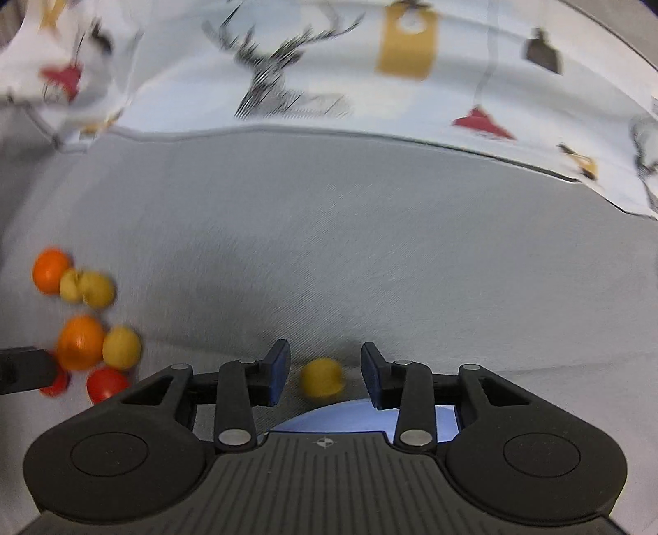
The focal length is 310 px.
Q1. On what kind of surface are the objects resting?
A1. The objects are resting on a plain grey surface that appears to be covered in cloth.

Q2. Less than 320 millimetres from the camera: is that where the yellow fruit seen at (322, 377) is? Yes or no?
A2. yes

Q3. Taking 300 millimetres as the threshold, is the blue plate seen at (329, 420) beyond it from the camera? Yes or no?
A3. no

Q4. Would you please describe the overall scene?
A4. A dark two-fingered gripper extends over a grey surface, with a small yellow round item between its fingertips and a pale blue, plate-like object partly visible beneath it. Several small red, orange and yellow round items resembling tomatoes lie on the left. Along the top is a white fabric printed with a stag, hanging lamps and other motifs.

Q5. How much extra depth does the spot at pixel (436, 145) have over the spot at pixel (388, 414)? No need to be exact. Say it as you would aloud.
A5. one hundred thirty-three millimetres

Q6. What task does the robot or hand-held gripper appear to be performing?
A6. Picking up or placing small round produce

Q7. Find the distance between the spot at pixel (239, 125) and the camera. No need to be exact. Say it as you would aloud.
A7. two hundred seventy-five millimetres

